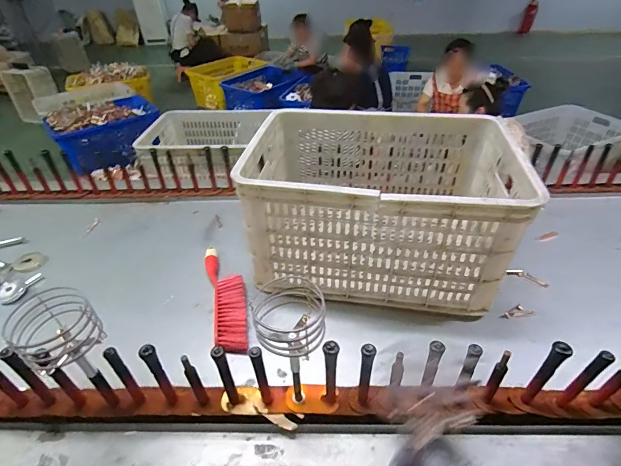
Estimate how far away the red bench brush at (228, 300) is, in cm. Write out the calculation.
Edge pixels: (214, 248), (226, 352)
Actual size across the view ~ 22.3 cm
Apparent size = sqrt((226 - 214)**2 + (352 - 248)**2) = 105 px
Focal length ~ 360 px
Depth = focal length * actual size / apparent size = 360 * 22.3 / 105 = 76.5 cm
